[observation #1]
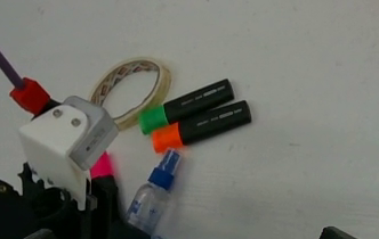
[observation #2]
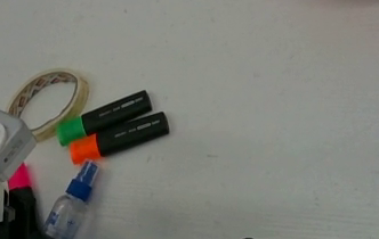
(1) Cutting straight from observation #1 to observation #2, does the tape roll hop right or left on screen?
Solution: Left
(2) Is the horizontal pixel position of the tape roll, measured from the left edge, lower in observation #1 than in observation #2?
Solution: No
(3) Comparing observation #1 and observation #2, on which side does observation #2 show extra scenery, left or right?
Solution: Right
